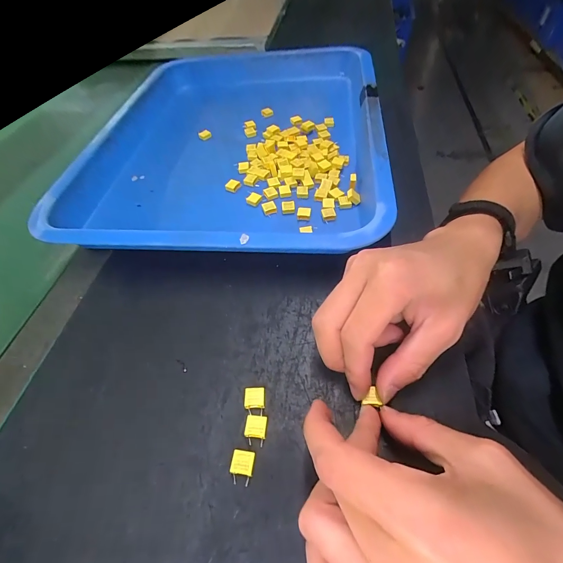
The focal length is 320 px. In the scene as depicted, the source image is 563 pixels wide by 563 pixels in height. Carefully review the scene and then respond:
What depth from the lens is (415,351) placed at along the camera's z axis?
0.20m

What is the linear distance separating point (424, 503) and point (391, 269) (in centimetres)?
11.2

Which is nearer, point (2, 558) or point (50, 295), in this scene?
point (2, 558)

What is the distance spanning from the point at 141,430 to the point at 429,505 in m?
0.18

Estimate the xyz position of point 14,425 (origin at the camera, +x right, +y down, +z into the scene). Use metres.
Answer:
(-0.186, 0.100, 0.222)

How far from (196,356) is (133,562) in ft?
0.39

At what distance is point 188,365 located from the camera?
0.24m

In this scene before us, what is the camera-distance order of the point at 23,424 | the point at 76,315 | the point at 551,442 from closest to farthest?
1. the point at 23,424
2. the point at 76,315
3. the point at 551,442

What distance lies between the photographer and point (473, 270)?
0.20 m

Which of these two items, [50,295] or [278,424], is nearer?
[278,424]

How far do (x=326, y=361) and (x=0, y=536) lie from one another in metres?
0.21

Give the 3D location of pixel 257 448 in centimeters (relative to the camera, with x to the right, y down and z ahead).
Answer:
(-1.5, 10.4, 20.0)

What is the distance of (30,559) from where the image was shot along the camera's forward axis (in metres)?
0.17

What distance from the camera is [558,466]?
0.31 metres

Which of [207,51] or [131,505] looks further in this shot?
[207,51]

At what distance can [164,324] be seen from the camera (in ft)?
0.85

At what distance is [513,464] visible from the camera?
0.14m

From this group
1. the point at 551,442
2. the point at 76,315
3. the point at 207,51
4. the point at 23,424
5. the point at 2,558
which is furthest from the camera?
the point at 207,51

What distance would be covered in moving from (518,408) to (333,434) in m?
0.31

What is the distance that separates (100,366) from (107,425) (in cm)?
4.7

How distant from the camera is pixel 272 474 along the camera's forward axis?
0.624 feet

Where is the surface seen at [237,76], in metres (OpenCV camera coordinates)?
(-0.070, -0.325, 0.507)

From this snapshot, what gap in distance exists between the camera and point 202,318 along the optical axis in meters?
0.26
